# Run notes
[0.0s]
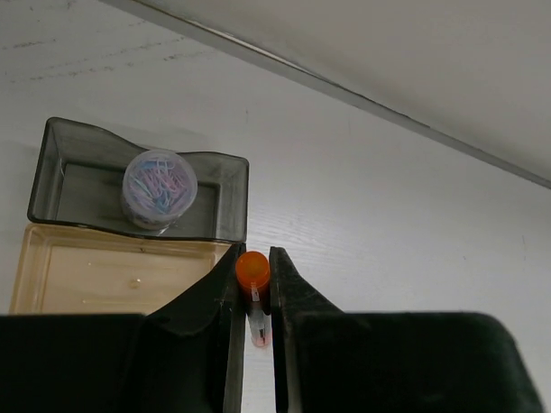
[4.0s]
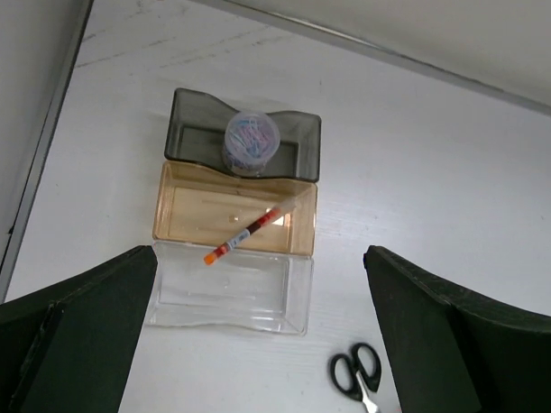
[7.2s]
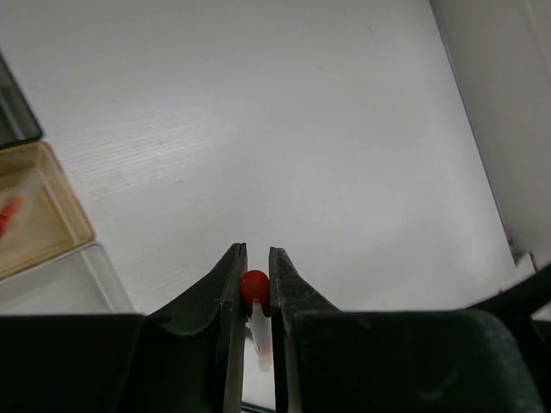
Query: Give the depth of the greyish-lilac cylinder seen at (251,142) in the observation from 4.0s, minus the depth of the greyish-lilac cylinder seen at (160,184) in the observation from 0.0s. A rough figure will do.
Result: 9 centimeters
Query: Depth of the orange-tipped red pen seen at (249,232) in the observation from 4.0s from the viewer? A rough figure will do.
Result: approx. 37 centimeters
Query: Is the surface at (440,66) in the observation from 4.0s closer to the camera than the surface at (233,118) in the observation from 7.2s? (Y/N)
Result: N
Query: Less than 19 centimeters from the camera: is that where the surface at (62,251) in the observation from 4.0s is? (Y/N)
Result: N
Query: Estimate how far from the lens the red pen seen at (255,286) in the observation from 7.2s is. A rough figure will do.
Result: approx. 11 centimeters
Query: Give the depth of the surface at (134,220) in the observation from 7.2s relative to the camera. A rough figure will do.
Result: approx. 33 centimeters
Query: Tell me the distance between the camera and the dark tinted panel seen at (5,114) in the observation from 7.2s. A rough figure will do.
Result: approx. 29 centimeters
